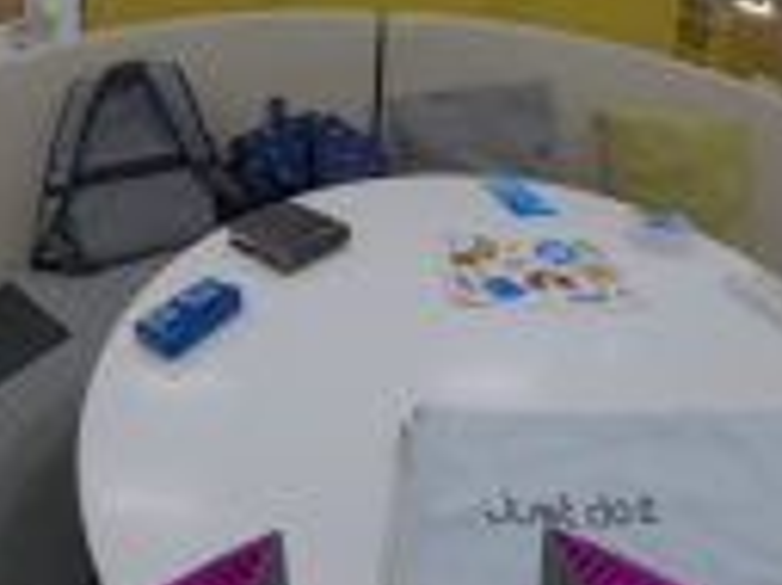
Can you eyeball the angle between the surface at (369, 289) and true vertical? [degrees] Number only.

90

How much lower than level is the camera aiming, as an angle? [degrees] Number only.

32

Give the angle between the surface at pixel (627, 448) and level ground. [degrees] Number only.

3

